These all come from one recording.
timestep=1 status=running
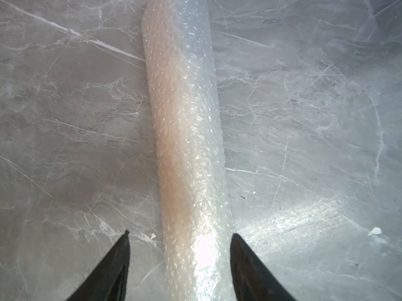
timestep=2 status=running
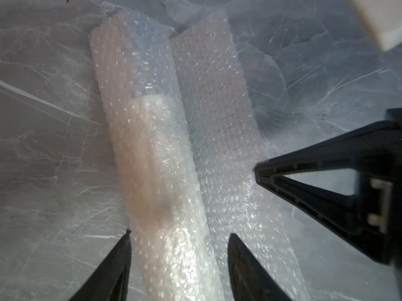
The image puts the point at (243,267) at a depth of 7.7cm.
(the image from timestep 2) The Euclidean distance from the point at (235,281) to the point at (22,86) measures 25.5cm.
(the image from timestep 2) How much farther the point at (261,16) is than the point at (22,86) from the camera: 7.6cm.
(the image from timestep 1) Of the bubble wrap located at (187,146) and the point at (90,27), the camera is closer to the bubble wrap located at (187,146).
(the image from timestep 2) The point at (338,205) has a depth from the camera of 12.6cm.
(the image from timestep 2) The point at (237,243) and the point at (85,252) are 17.1cm apart.
